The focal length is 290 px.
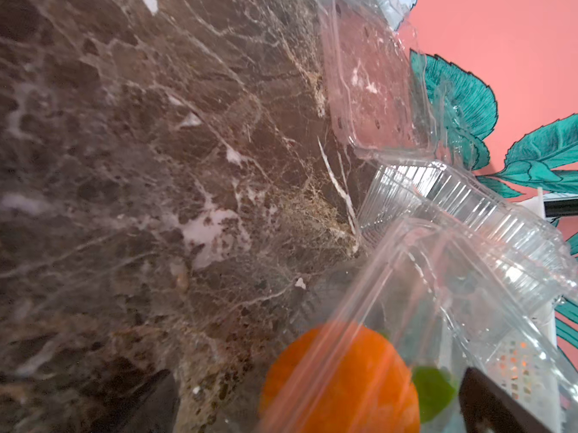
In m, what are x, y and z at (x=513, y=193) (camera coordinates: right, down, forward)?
(0.523, -0.049, 0.625)

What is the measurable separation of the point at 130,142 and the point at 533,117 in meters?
0.54

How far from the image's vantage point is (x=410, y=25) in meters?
0.33

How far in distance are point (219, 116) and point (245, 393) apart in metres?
0.12

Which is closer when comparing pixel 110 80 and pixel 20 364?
pixel 20 364

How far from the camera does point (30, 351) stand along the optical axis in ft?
0.28

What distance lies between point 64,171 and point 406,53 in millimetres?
332

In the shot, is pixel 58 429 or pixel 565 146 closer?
pixel 58 429

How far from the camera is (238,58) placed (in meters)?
0.14

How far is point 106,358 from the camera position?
9.7cm

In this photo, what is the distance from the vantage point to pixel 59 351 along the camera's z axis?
8.9 centimetres

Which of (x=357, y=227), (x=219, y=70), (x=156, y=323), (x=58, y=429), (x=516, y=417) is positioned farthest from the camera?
(x=357, y=227)

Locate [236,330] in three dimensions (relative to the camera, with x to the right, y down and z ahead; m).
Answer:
(-0.023, 0.048, 0.132)

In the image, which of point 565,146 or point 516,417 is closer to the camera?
point 516,417

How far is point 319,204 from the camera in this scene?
0.597ft

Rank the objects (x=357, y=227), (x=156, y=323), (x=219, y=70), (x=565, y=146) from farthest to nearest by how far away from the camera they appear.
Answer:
(x=565, y=146) > (x=357, y=227) > (x=219, y=70) > (x=156, y=323)

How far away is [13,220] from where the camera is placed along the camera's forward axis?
85mm

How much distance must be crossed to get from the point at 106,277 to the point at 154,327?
0.02 m

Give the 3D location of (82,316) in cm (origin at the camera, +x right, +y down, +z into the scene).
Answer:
(-6.2, 2.8, 9.4)

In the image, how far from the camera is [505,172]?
557 mm

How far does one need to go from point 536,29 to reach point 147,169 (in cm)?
41.7

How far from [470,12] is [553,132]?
28.4 centimetres

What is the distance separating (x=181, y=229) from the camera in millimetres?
118
